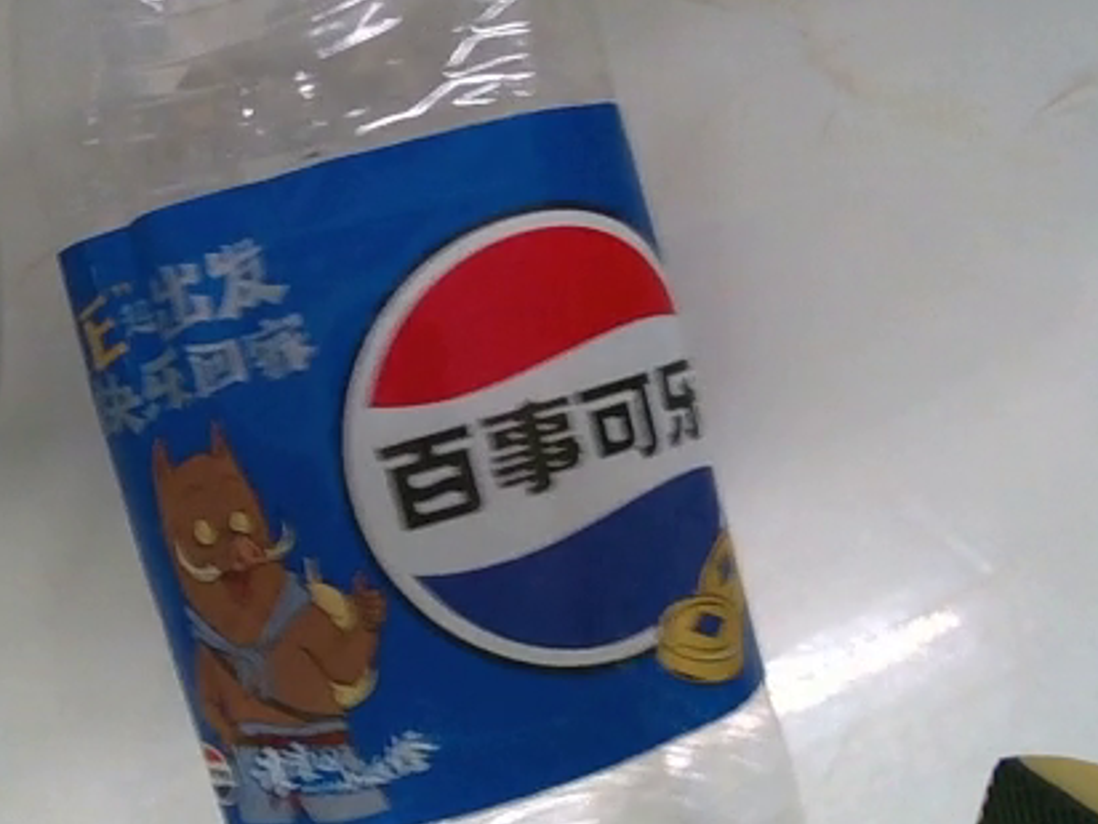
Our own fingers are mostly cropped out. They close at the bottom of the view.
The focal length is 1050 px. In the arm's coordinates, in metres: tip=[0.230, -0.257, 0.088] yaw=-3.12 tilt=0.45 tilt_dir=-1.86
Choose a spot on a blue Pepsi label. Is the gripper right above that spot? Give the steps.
Blue Pepsi label: pixel (414, 502)
Spot straight below the gripper: (421, 717)
Offset right in the image ≈ 0.000 m
Offset up in the image ≈ 0.025 m
Image right, in the arm's axes = (cos(yaw), sin(yaw)) = (cos(-3.12), sin(-3.12)) = (-1.000, -0.022)
Image up, in the arm's axes = (-sin(yaw), cos(yaw)) = (0.022, -1.000)
Move = offset right × image right + offset up × image up = 0.000 × (-1.000, -0.022) + 0.025 × (0.022, -1.000) = (0.001, -0.025) m
Target = tip + move = (0.230, -0.257) + (0.001, -0.025) = (0.231, -0.282) m
Length of the move = √(0.001² + (-0.025)²) = 0.025 m
Lined up (within 0.02 m)? 0.025 ≥ 0.02, so no
